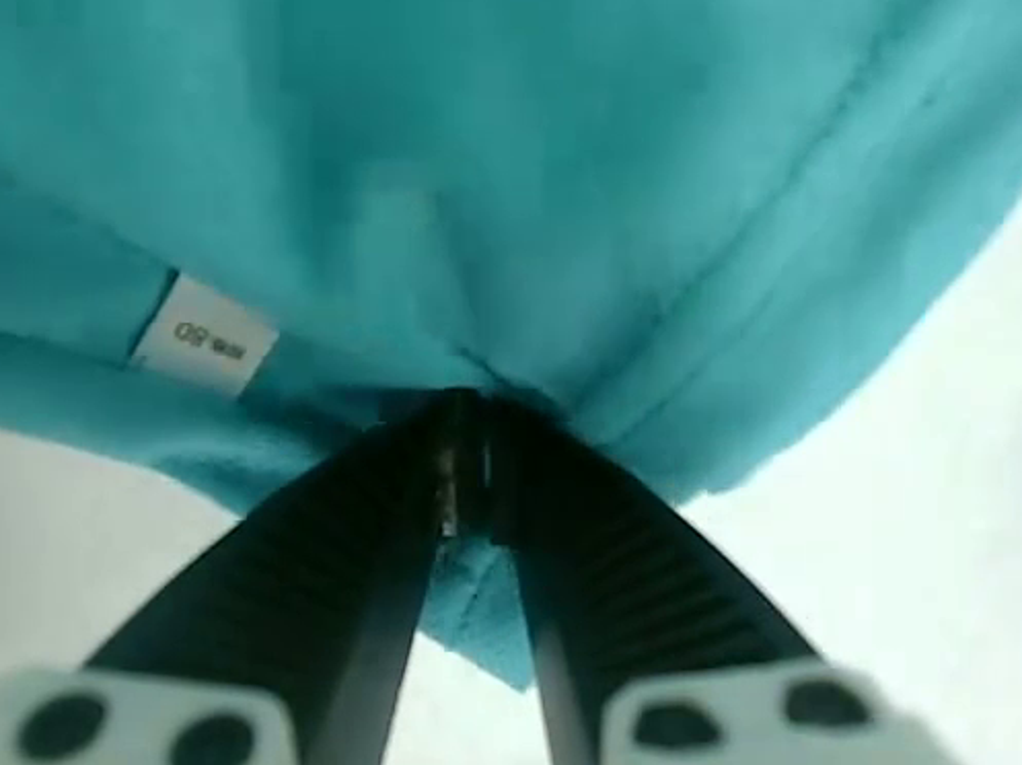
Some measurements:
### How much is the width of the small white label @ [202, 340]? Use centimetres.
1.5cm

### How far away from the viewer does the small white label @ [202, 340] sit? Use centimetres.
12.4cm

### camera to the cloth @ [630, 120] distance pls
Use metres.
0.116m

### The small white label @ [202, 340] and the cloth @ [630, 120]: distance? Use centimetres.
6.3cm

